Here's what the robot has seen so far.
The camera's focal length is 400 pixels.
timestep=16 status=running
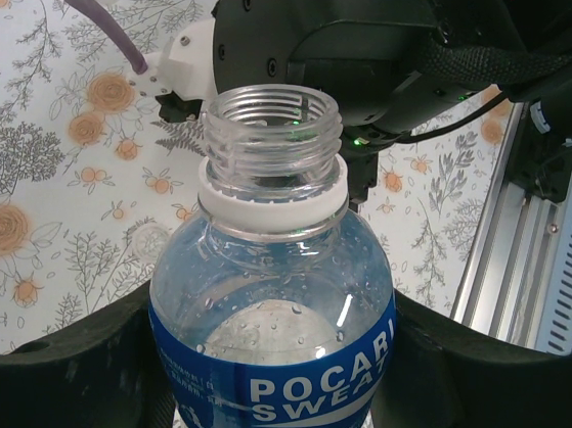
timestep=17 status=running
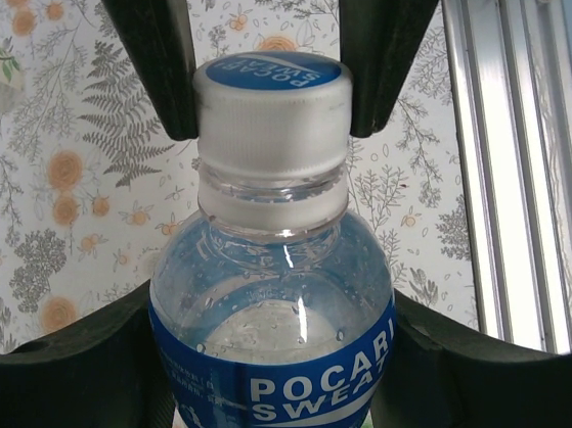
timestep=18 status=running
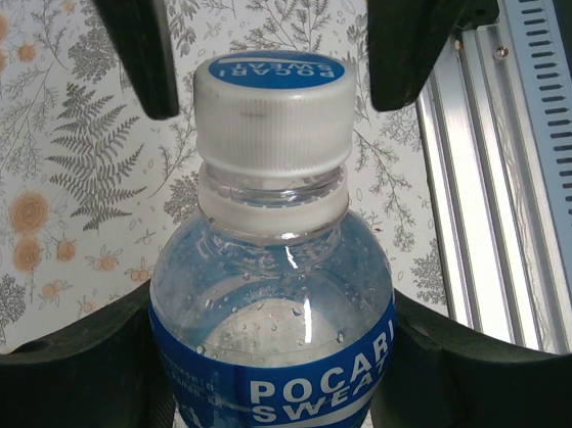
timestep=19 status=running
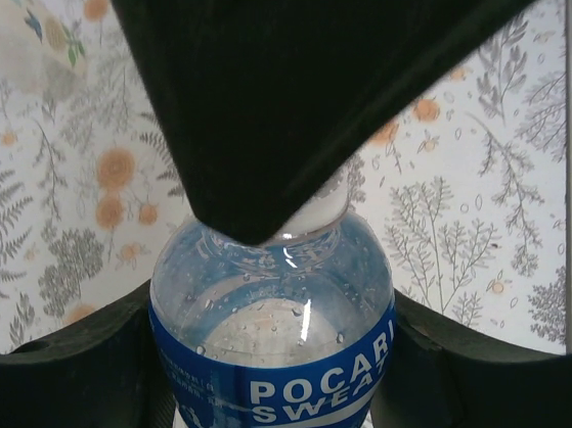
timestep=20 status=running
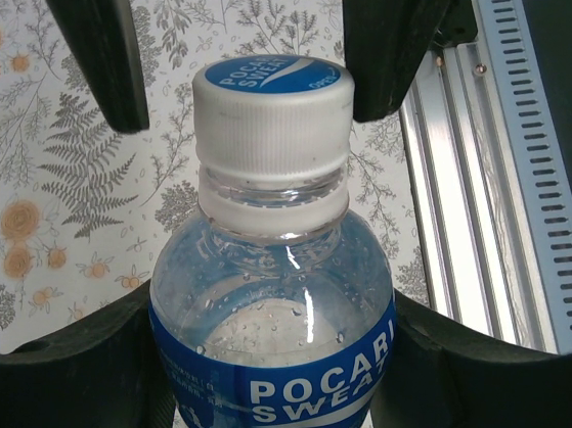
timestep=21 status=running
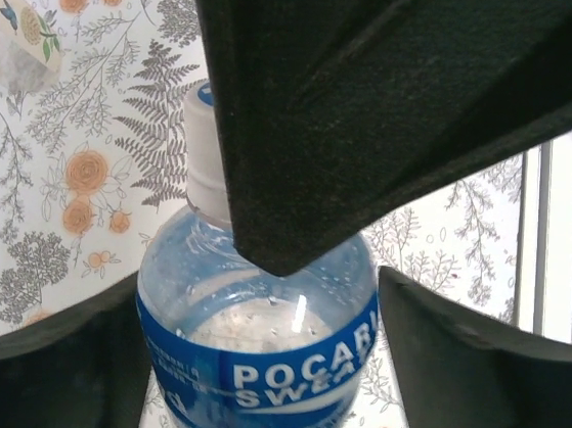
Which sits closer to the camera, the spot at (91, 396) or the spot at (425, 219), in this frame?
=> the spot at (91, 396)
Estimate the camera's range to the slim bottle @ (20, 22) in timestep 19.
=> 305 mm
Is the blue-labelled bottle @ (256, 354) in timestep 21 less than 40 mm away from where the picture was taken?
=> no
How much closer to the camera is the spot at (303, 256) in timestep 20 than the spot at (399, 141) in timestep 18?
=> 278 mm
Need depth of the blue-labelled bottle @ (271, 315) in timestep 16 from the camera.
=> 80 mm
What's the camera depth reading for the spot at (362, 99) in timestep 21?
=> 55 mm
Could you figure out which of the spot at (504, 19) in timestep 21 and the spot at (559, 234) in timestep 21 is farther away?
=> the spot at (559, 234) in timestep 21
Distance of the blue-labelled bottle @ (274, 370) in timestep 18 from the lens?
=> 75 mm
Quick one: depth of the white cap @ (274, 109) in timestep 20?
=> 63 mm
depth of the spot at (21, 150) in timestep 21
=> 358 mm
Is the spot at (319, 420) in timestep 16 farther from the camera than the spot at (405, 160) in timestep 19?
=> no
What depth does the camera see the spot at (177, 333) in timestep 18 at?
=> 83 mm
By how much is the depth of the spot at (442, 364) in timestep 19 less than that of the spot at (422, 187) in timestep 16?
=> 338 mm
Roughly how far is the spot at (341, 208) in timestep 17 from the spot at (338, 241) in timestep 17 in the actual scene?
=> 9 mm
